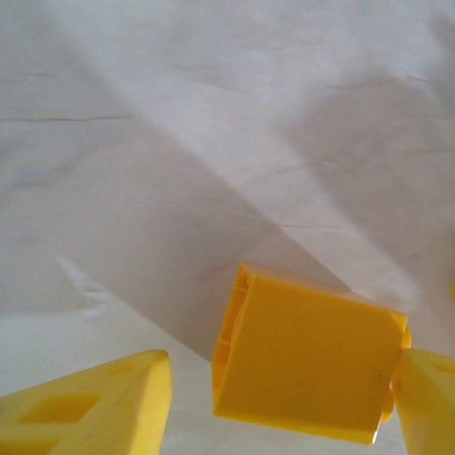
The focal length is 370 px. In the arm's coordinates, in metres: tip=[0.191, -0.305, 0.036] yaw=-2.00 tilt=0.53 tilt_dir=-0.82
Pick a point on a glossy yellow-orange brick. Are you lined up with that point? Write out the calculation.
Glossy yellow-orange brick: at (306, 355)
Where the gripper would land: (282, 369)
Gap right in the picture: about 0.003 m
Gap up in the picture: about 0.006 m
Picture right, in the arm's axes = (cos(yaw), sin(yaw)) = (cos(-2.00), sin(-2.00)) = (-0.416, -0.909)
Picture up, in the arm's axes = (-sin(yaw), cos(yaw)) = (0.909, -0.416)
Move = gap right * picture right + gap up * picture up = 0.003 * (-0.416, -0.909) + 0.006 * (0.909, -0.416) = (0.004, -0.005) m
Target = tip + move = (0.191, -0.305) + (0.004, -0.005) = (0.195, -0.310) m
Length of the move = sqrt(0.004^2 + (-0.005)^2) = 0.006 m
Lined up (within 0.02 m)? 0.006 < 0.02, so yes
